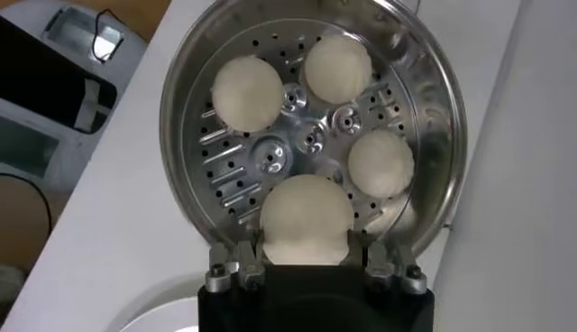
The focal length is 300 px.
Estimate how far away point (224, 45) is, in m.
0.319
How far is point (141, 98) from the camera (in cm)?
45.4
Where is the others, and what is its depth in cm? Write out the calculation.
Position in the image: (247, 87)
Edges: (230, 128), (264, 61)
Size in the image = √((264 − 230)² + (128 − 61)²) = 75 px
Real size ≈ 7.5 cm
Depth = focal length × real size / size in the image = 300 × 7.5 / 75 = 30.0 cm
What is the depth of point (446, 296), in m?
0.501
